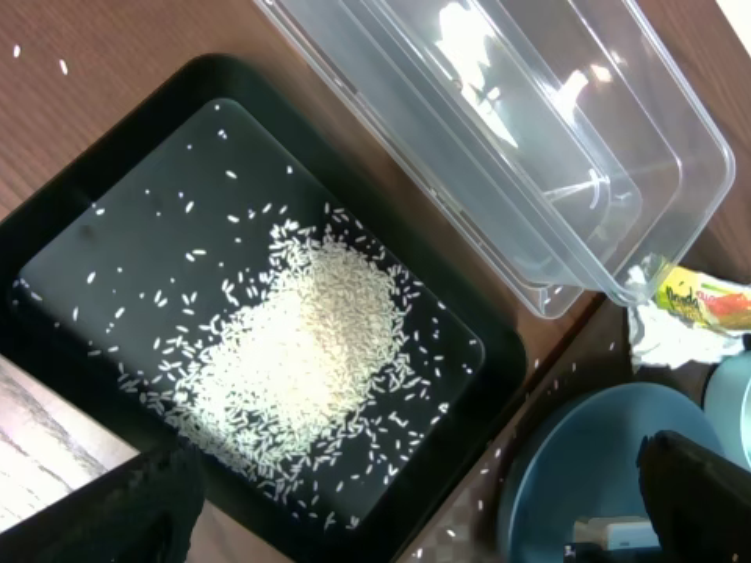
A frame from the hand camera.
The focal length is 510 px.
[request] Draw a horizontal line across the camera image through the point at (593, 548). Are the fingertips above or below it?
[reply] In the camera image, the fingertips are above the point at (593, 548).
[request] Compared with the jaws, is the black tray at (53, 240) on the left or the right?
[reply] The answer is left.
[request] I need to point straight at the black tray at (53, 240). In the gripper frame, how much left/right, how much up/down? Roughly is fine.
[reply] The gripper should go 8 inches left and 1 inch down.
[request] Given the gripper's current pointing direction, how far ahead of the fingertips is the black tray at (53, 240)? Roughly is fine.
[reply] The black tray at (53, 240): 7 inches.
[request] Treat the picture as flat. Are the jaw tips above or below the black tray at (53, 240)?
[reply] The jaw tips appear below the black tray at (53, 240) in the picture.
